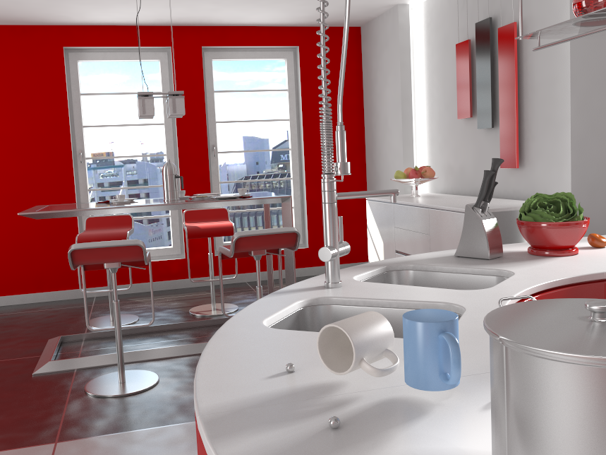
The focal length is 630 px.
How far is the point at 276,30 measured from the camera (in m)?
6.36

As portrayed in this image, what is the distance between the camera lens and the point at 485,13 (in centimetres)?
473

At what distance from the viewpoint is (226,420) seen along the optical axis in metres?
0.87

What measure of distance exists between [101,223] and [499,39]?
11.2ft

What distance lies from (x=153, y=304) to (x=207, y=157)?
2798 millimetres

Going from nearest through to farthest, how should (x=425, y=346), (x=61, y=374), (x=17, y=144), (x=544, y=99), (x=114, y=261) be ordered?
1. (x=425, y=346)
2. (x=114, y=261)
3. (x=61, y=374)
4. (x=544, y=99)
5. (x=17, y=144)

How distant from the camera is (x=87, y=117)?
6071 millimetres

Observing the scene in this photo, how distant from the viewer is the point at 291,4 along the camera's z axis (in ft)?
18.1

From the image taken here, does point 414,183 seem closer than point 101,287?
Yes

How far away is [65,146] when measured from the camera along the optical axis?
19.4 ft

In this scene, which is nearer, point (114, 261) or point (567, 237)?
point (567, 237)

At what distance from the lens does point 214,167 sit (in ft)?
21.1

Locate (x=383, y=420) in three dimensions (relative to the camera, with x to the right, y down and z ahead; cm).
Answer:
(11, 26, 85)

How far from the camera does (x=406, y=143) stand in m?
5.83

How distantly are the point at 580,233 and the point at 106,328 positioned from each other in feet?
8.97

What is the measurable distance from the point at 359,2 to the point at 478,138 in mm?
1688

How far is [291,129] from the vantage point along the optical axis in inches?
260

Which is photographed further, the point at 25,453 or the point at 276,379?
the point at 25,453

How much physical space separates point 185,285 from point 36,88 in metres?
2.36

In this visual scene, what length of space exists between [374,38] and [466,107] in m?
1.69

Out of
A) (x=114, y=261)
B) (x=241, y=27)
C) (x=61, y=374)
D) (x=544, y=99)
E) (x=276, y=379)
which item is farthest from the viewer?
(x=241, y=27)

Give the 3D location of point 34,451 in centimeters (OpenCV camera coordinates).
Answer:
(-120, 100, 278)

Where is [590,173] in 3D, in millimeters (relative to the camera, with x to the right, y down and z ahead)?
(1594, -300, 3494)
